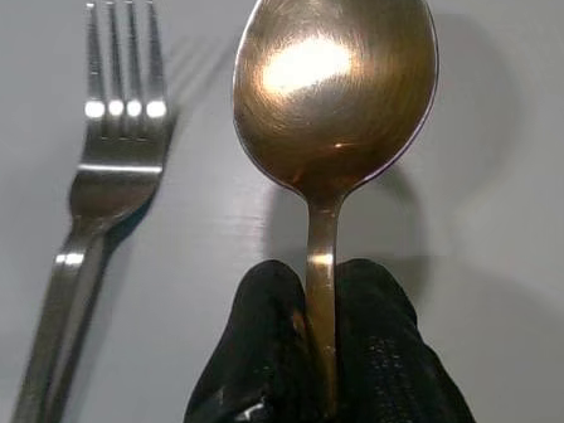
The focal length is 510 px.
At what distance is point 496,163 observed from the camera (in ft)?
0.453

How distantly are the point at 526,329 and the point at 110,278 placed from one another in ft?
0.346

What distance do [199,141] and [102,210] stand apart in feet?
0.111

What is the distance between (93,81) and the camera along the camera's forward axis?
15.3 centimetres

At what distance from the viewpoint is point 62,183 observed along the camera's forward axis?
147 mm

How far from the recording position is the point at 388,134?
0.108 metres

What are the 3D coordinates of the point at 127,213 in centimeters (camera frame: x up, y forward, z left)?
(-0.1, 13.9, 4.2)

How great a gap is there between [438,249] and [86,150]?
0.101 m

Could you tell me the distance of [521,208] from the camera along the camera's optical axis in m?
0.133

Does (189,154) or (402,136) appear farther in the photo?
(189,154)

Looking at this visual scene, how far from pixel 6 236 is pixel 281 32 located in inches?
3.72

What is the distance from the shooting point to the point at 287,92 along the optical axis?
0.112 metres

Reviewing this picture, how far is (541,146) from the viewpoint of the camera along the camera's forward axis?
0.139m

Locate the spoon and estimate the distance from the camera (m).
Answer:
[335,79], 0.110 m

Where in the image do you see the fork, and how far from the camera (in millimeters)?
(91, 248), 136 millimeters

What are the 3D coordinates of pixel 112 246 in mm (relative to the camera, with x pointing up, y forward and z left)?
(-10, 141, 47)

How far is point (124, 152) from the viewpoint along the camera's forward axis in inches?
5.79

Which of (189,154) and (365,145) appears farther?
(189,154)
